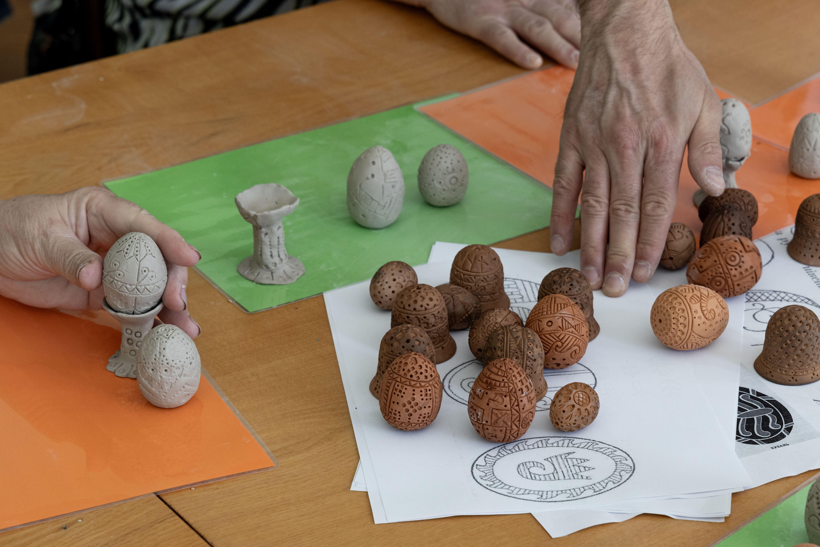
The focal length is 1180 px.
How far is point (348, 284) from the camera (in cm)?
90.0
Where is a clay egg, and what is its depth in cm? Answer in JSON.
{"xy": [168, 367], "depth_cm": 74.8}
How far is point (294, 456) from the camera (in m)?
0.736
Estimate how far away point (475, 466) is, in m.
0.726
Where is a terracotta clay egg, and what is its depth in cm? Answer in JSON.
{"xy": [502, 402], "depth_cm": 72.2}
